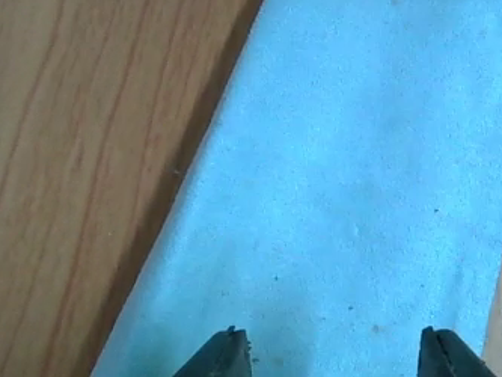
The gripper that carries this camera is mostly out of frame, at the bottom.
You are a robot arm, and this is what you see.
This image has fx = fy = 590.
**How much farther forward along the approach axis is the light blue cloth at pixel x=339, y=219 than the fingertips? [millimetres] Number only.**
42

